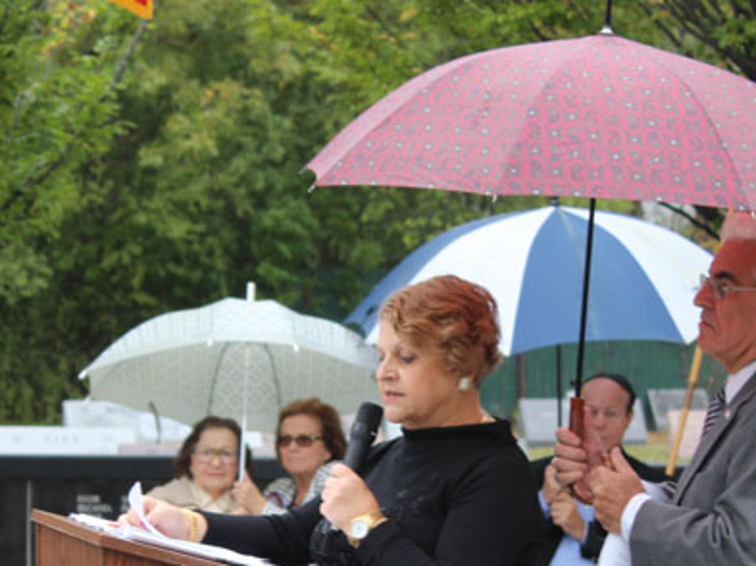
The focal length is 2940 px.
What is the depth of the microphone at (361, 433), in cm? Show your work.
Opposite edges: (373, 402), (352, 470)
Actual span across the line of sight ≈ 14.6 cm
Span in the image = √((373 - 352)² + (470 - 402)²) = 71 px
Depth = focal length × actual span / span in the image = 2940 × 14.6 / 71 = 604.6 cm
